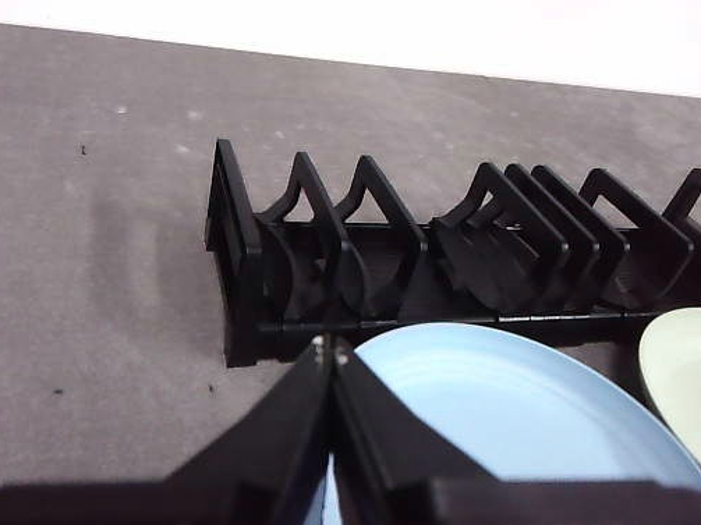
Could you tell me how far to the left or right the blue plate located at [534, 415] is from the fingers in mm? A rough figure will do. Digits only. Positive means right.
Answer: +116
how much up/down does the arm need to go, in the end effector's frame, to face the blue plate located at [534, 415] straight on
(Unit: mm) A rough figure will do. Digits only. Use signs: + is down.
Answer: +154
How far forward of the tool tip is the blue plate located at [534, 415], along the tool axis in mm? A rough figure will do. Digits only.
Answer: 198
